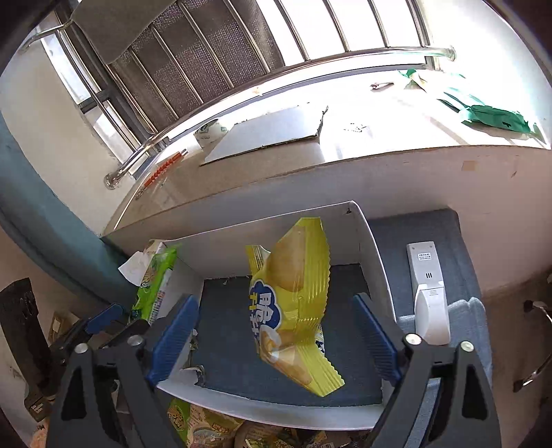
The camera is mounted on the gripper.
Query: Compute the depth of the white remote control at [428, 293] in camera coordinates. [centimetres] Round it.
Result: 20 centimetres
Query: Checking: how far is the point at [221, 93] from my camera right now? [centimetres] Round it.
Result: 58 centimetres
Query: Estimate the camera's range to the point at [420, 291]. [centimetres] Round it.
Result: 20 centimetres
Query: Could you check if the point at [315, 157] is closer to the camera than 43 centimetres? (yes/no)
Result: yes
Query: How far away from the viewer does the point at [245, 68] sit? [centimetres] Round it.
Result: 50 centimetres
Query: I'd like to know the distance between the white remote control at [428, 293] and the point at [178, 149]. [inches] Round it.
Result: 33 inches
